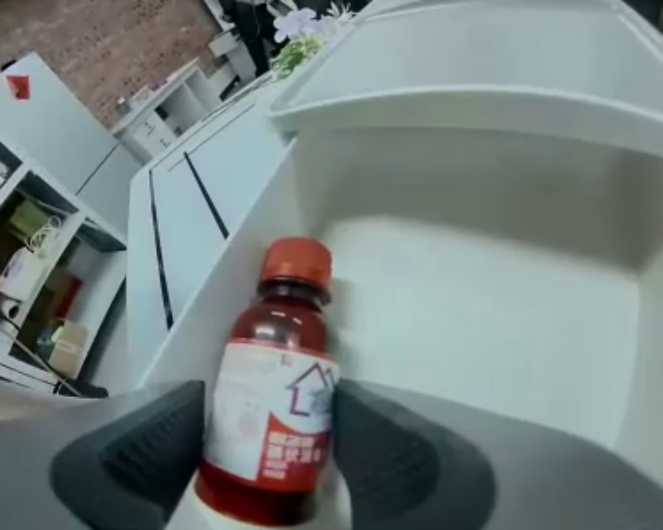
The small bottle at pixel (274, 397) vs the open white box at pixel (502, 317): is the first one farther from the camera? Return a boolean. False
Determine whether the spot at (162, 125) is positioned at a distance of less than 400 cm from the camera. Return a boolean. True
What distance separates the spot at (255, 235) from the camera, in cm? Approx. 11.4 cm.
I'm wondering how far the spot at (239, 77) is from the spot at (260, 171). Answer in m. Approx. 4.409 m.
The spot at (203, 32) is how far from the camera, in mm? Approx. 2684 mm.
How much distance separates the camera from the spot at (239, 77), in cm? Approx. 342.1 cm.
